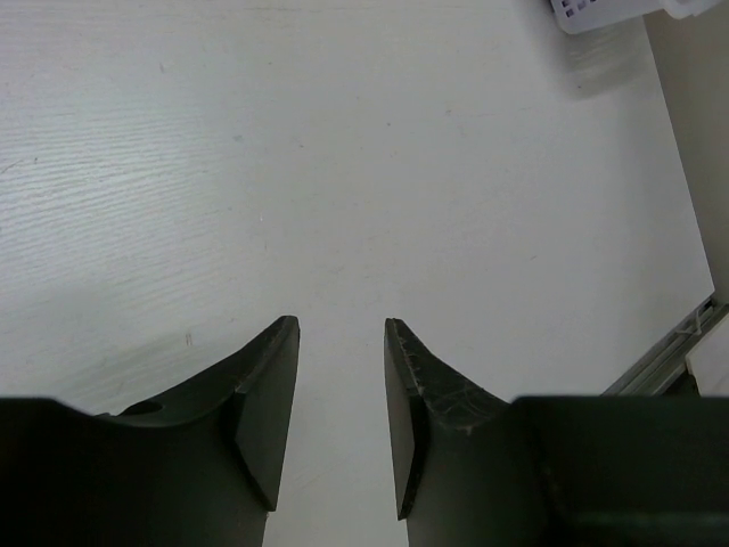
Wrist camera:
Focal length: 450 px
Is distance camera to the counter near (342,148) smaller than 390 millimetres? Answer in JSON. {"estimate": true}
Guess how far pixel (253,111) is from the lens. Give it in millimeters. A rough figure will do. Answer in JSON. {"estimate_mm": 273}
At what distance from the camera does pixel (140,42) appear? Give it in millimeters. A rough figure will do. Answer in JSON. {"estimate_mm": 242}
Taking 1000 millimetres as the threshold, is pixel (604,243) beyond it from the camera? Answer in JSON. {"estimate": false}
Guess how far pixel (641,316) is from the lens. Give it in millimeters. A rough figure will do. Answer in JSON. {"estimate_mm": 493}
